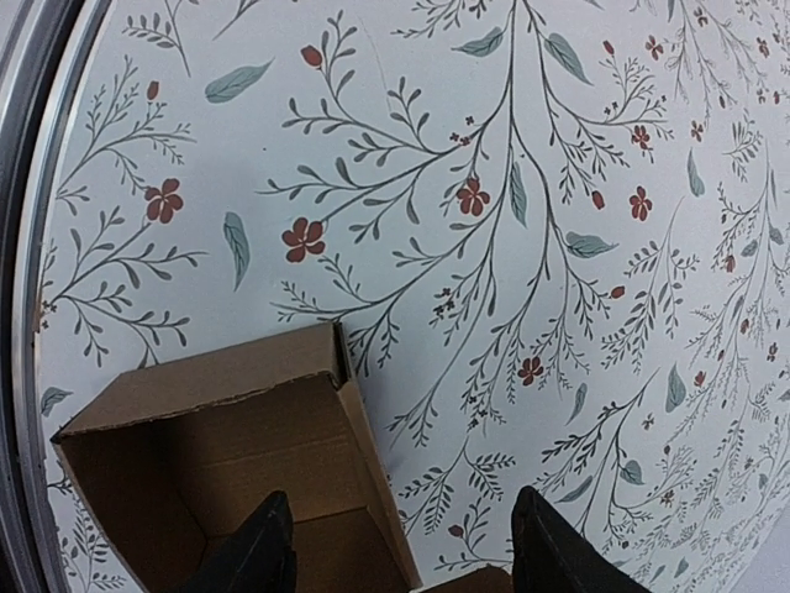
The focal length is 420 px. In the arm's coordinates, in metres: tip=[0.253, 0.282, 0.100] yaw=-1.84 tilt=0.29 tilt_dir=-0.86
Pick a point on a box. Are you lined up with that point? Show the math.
Box: pixel (177, 451)
Going straight down, the gripper lands at: (364, 374)
Gap right in the picture ~ -0.095 m
Gap up in the picture ~ -0.037 m
Picture right, in the arm's axes = (cos(yaw), sin(yaw)) = (cos(-1.84), sin(-1.84)) = (-0.266, -0.964)
Picture up, in the arm's axes = (-sin(yaw), cos(yaw)) = (0.964, -0.266)
Move = gap right * picture right + gap up * picture up = -0.095 * (-0.266, -0.964) + (-0.037) * (0.964, -0.266) = (-0.010, 0.101) m
Goal = tip + move = (0.253, 0.282) + (-0.010, 0.101) = (0.243, 0.383) m
Distance to move = sqrt((-0.010)**2 + 0.101**2) = 0.101 m
Lined up (within 0.02 m)? 0.101 >= 0.02, so no
